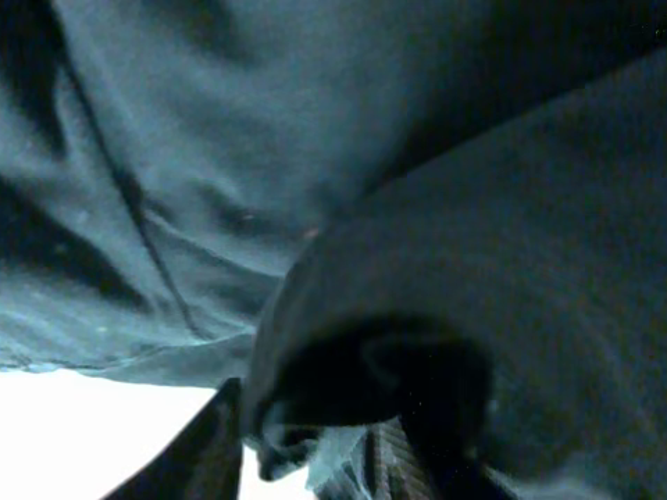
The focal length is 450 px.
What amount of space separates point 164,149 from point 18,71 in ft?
0.119

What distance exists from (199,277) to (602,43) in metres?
0.103

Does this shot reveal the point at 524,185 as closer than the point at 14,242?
Yes

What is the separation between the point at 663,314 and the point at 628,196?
2.9cm

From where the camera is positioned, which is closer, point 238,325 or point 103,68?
point 103,68

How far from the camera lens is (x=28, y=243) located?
4.47 inches

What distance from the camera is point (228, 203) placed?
109mm

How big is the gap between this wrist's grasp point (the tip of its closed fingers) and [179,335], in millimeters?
51

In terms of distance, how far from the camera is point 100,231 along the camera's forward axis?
0.115 m

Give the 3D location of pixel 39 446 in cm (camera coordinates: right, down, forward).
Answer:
(-13.9, 9.3, 20.6)

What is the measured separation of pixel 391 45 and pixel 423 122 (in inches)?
0.65

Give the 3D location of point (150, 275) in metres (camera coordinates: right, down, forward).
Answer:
(-0.049, 0.007, 0.118)

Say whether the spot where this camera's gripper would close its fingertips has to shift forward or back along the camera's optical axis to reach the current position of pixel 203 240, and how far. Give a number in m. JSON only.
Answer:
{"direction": "forward", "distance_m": 0.020}

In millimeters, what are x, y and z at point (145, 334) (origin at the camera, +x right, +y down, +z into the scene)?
(-54, 24, 126)

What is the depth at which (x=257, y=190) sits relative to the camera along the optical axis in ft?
0.348

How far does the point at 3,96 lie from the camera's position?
0.320ft

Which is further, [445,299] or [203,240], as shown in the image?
[203,240]

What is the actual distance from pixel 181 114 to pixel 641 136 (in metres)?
0.091

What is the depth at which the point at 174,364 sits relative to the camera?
145 millimetres

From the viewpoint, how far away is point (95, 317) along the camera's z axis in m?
0.121

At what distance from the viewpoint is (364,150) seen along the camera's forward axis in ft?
0.318

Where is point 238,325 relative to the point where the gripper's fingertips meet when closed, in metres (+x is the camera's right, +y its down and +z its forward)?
(-0.023, -0.013, 0.032)

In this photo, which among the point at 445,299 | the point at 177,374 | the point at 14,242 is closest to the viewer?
the point at 445,299

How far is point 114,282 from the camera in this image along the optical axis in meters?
0.120

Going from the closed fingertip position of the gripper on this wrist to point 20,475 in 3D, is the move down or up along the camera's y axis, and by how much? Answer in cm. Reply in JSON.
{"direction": "down", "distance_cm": 8.2}

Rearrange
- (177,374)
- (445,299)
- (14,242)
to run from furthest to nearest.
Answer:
1. (177,374)
2. (14,242)
3. (445,299)
